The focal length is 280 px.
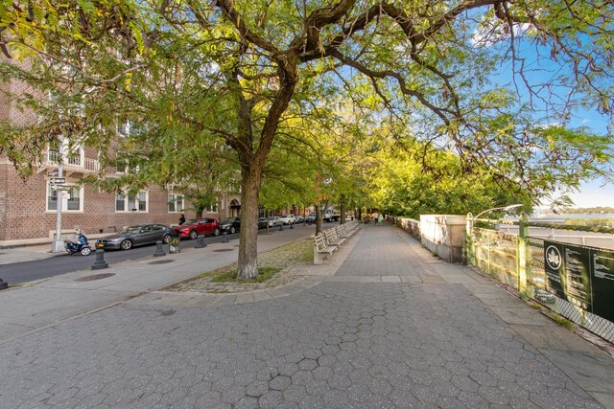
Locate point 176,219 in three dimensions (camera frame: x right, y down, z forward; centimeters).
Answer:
(-1341, 157, 2916)

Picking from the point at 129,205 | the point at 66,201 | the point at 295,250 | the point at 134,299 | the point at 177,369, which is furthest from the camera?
the point at 129,205

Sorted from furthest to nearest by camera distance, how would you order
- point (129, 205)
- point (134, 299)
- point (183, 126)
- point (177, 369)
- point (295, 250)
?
point (129, 205)
point (295, 250)
point (134, 299)
point (183, 126)
point (177, 369)

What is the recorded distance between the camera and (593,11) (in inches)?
165

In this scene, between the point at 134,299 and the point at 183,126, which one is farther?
the point at 134,299

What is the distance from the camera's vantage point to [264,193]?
15.1 meters

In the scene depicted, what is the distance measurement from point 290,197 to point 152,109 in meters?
6.85

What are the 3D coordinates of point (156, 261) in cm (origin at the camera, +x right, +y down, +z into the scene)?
(-614, 236, 1165)

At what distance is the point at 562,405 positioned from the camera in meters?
2.57

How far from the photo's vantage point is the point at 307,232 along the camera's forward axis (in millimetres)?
27031

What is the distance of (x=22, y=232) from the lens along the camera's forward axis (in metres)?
17.4

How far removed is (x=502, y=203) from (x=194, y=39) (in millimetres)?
36345

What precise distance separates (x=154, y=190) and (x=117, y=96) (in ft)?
82.3

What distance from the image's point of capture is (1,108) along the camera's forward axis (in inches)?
654

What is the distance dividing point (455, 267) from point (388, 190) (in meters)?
16.2

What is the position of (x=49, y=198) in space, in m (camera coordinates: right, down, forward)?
(-17.02, -0.38, 18.81)

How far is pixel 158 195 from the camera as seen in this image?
27.2 meters

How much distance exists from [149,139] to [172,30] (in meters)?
2.19

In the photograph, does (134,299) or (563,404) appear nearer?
(563,404)

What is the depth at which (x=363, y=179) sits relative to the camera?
1892cm

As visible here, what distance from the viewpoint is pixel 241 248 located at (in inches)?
313

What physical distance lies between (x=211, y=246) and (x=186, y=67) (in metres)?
13.1

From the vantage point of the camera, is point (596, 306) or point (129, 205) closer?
point (596, 306)
